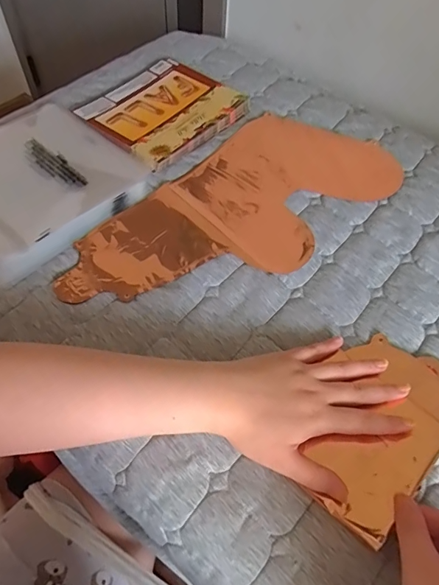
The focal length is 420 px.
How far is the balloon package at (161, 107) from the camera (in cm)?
60.6
